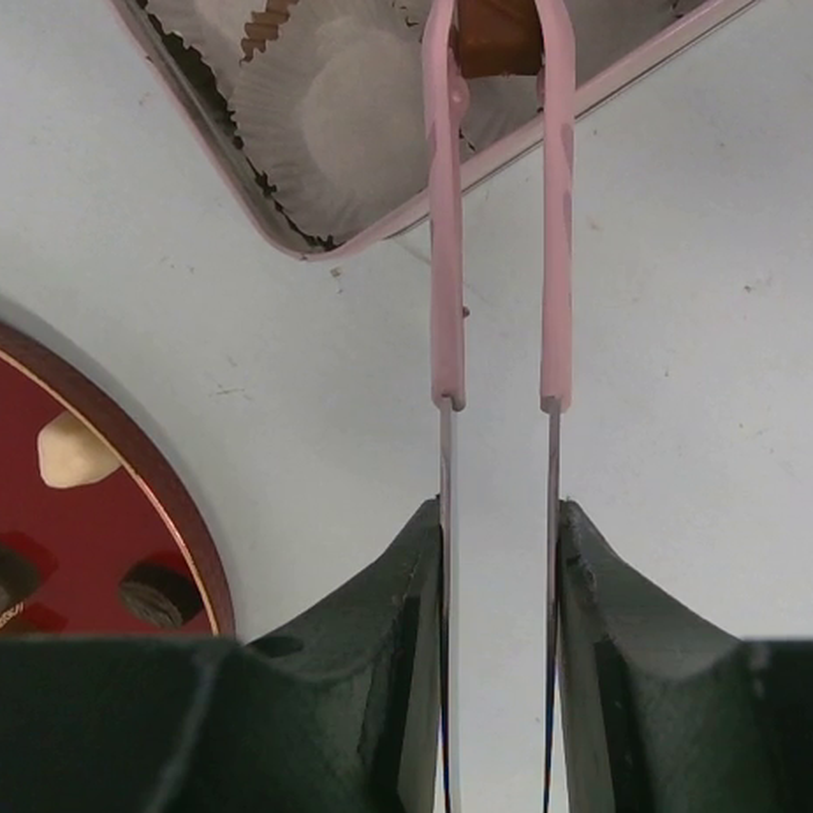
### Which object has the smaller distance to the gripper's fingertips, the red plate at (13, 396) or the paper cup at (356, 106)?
The paper cup

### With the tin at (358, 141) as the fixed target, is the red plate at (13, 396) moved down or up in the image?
Up

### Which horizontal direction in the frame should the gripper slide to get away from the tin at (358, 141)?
Right

